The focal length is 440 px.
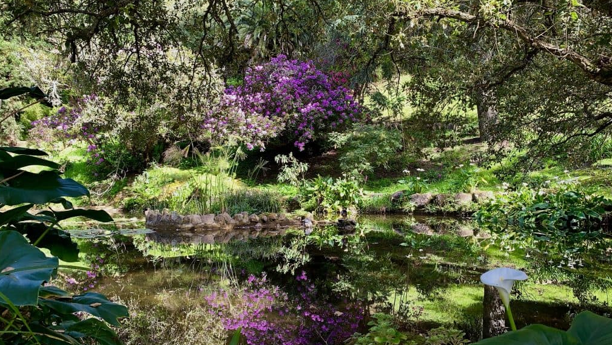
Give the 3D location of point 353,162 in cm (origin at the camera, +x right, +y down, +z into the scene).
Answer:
(115, -24, 1071)

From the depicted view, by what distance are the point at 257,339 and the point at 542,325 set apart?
2307 millimetres

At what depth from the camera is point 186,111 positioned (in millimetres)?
4801

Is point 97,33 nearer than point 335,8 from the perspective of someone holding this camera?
Yes

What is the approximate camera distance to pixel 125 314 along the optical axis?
1.37 m

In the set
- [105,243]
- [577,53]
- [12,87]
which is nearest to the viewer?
[12,87]

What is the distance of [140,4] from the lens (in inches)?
155

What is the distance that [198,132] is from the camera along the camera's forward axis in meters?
10.3

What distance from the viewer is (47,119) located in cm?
1085

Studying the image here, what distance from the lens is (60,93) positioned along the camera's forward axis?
12.4m

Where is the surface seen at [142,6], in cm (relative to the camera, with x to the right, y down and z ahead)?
(-142, -145, 384)

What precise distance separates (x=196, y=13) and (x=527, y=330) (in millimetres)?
4583

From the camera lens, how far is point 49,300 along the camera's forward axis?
1312 mm

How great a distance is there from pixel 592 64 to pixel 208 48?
339 centimetres

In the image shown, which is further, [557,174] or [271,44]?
[271,44]

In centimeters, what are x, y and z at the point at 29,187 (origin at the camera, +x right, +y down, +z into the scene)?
(-87, 5, 138)

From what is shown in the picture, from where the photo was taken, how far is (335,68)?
6.28m

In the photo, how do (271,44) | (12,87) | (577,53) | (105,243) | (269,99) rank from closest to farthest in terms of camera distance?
(12,87) < (577,53) < (105,243) < (269,99) < (271,44)

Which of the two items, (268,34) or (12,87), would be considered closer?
(12,87)

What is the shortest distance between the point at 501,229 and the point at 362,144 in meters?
4.20

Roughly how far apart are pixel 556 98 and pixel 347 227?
401cm

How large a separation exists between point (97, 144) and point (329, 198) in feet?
20.2

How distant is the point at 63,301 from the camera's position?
4.86 feet
